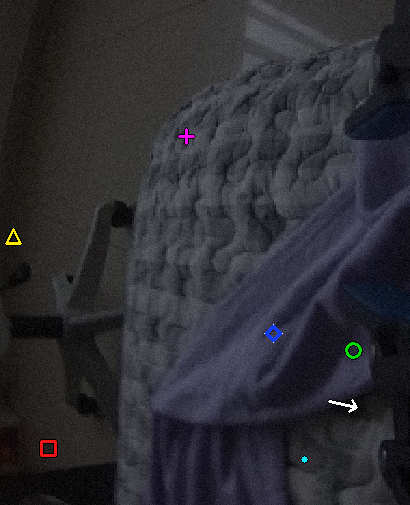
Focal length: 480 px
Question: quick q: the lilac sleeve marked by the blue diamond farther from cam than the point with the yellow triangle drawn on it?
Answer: no

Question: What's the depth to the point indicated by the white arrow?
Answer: 17.7 centimeters

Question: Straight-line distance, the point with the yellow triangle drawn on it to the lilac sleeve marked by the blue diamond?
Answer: 188.8 centimeters

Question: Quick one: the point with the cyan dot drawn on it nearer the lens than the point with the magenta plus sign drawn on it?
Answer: yes

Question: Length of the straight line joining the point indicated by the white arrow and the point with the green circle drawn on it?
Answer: 2.4 centimeters

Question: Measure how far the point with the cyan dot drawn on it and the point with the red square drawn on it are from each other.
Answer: 157.3 centimeters

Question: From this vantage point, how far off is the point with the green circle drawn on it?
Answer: 17.6 centimeters

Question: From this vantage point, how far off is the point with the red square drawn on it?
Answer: 152.4 centimeters

